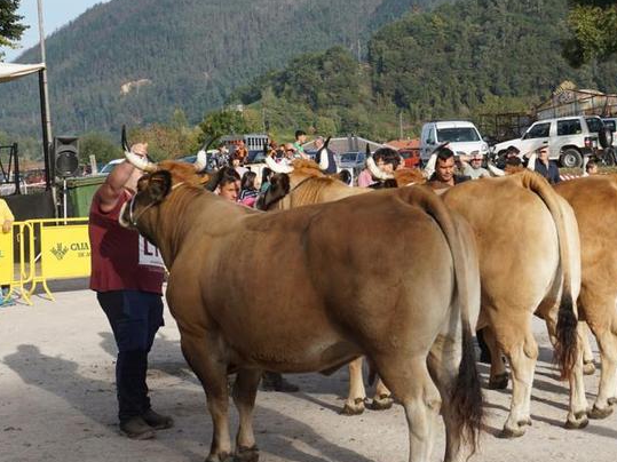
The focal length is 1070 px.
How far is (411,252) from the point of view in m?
6.18

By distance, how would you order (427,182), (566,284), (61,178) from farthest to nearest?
(61,178) > (427,182) > (566,284)

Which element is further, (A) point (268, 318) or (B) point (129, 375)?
(B) point (129, 375)

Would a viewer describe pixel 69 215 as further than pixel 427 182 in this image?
Yes

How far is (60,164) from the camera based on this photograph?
23.6m

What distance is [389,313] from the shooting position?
6.16 metres

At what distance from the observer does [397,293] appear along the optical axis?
615 cm

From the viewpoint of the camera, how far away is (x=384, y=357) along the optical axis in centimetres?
622

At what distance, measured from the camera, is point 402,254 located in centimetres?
618

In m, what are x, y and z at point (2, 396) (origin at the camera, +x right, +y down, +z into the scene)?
(-2.82, 1.53, 10.07)

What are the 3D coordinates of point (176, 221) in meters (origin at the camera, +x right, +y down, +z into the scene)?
(-0.96, -0.07, 7.90)

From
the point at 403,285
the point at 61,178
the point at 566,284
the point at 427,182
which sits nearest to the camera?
the point at 403,285

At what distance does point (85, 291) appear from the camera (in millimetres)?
18116

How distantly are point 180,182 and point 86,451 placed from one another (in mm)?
2088

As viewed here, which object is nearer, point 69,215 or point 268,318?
point 268,318

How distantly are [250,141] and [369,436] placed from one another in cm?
5836

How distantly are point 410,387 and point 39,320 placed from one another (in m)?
9.67

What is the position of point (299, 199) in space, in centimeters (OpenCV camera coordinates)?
(-8, -29, 978)

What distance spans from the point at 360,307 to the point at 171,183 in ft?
7.67

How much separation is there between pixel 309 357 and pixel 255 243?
823mm

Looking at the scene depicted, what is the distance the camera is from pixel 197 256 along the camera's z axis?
23.8 ft

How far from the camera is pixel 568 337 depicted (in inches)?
307

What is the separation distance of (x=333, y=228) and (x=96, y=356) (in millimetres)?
6244
